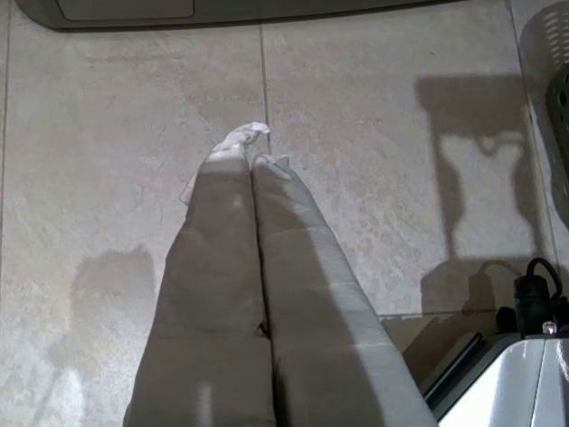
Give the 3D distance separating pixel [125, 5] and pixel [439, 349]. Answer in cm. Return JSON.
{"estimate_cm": 53.6}
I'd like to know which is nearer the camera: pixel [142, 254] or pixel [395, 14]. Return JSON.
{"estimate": "pixel [142, 254]"}
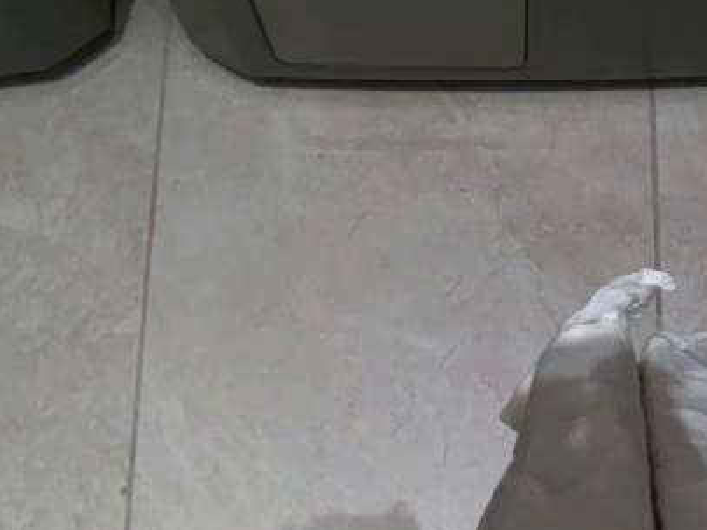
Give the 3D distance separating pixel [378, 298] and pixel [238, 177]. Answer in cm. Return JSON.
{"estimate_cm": 12.4}
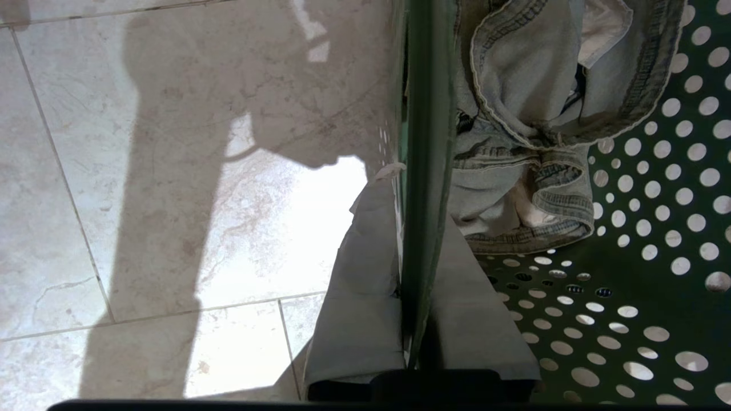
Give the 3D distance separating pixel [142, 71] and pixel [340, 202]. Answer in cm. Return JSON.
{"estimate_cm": 26.8}
